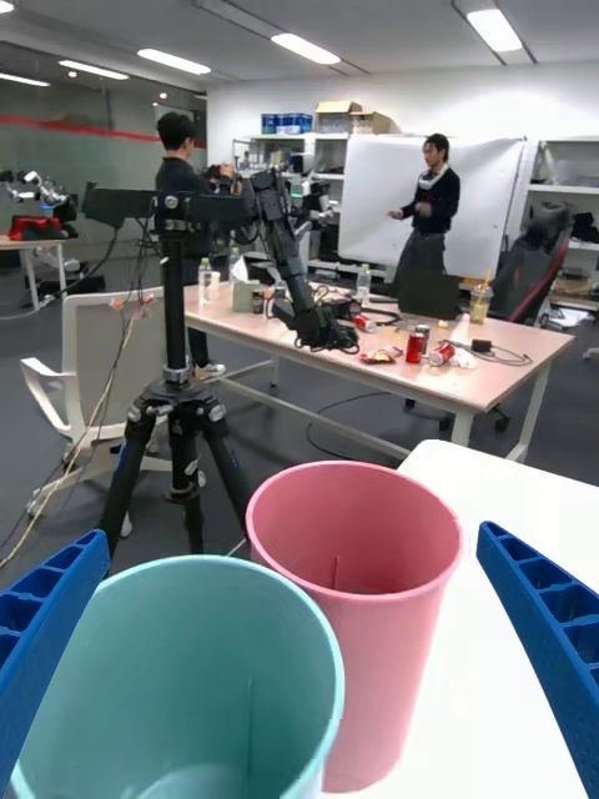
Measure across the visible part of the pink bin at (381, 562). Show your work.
Actual size ≈ 21.9 cm
Opposite edges: (331, 461), (410, 718)
Size in the image = sqrt((410 - 331)^2 + (718 - 461)^2) = 269 px
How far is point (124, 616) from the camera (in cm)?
30.3
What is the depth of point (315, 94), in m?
6.736
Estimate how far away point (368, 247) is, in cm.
641.1
